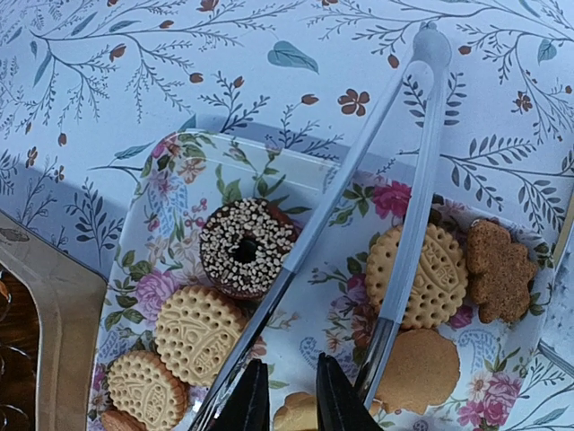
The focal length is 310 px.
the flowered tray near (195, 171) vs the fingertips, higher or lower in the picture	higher
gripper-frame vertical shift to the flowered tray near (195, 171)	up: 4.3 cm
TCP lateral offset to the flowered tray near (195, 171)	left: 4.8 cm
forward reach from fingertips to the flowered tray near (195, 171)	8.4 cm
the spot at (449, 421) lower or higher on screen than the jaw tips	lower
